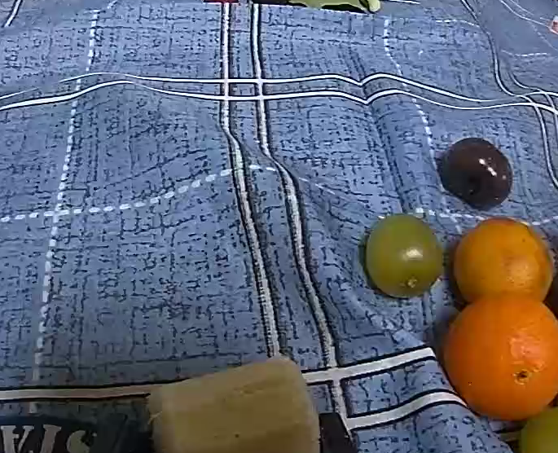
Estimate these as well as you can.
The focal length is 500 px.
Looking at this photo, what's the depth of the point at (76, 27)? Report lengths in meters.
0.244 m
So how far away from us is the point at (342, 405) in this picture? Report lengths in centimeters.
12.9 cm
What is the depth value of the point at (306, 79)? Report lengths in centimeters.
23.2 cm
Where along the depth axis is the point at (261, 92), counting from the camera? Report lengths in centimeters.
22.2 cm
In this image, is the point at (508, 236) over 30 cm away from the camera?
no
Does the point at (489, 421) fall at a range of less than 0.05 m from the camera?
no
